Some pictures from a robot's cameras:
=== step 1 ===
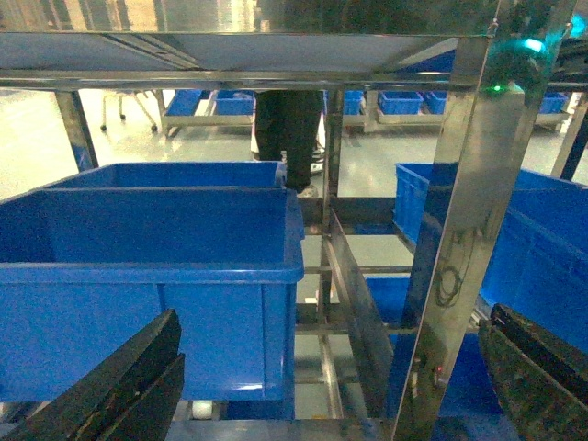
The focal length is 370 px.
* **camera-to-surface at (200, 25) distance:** 17.9 cm
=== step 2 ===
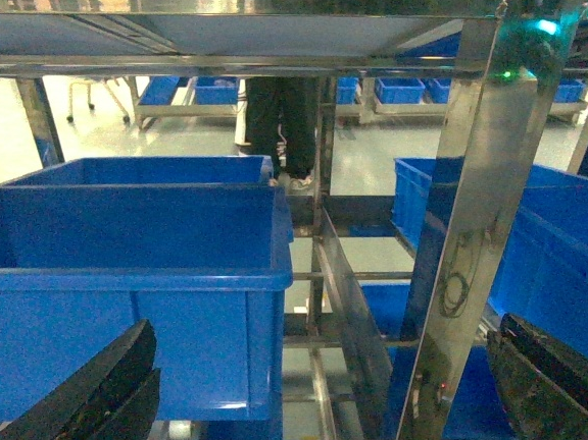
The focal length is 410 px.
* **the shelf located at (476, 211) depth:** 23.0 cm
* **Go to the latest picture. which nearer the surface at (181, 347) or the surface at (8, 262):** The surface at (181, 347)
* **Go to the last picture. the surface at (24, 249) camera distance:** 66.6 cm
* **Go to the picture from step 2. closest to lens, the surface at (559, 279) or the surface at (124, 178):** The surface at (559, 279)
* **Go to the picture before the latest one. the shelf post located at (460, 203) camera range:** 22.7 cm
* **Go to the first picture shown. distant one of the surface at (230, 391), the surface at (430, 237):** The surface at (230, 391)
